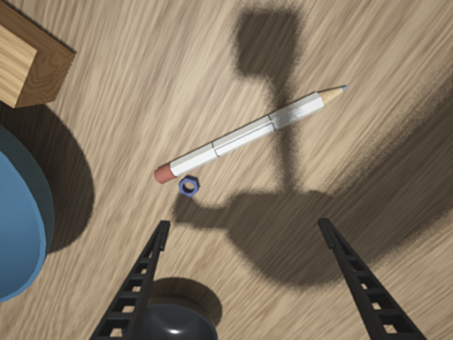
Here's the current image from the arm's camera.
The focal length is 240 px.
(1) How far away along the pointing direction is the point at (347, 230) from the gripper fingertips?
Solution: approximately 1 in
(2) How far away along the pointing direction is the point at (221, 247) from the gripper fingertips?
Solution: approximately 1 in
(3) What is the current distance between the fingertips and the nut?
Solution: approximately 2 in
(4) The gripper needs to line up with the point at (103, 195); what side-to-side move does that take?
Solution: left: 4 in
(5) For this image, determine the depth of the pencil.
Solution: approximately 6 in
